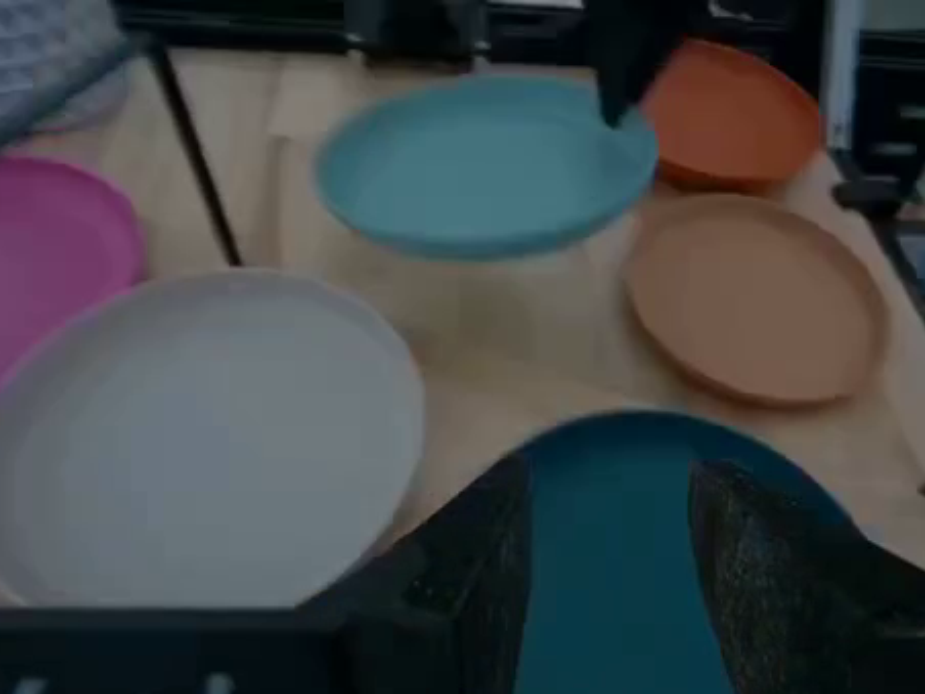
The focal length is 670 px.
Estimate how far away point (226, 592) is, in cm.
26.4
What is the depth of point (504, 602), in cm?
7.8
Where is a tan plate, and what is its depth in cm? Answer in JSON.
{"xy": [754, 295], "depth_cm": 47.5}
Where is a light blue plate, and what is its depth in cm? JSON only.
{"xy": [481, 170], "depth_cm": 37.8}
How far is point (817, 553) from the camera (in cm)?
7.1
